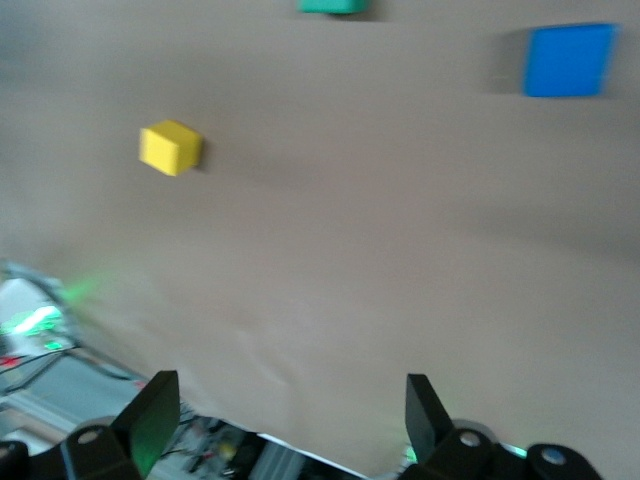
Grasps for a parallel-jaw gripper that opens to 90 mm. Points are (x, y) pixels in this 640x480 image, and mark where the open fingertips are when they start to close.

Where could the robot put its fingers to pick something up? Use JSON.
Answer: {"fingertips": [[163, 115], [184, 175]]}

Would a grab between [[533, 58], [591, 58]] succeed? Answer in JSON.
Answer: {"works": false, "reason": "too_narrow"}

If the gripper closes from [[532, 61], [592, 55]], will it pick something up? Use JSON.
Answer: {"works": false, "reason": "too_narrow"}

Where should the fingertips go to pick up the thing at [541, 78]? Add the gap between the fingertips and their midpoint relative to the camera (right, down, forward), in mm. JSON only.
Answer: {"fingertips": [[511, 61], [617, 55]], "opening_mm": 76, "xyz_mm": [199, -152, 318]}

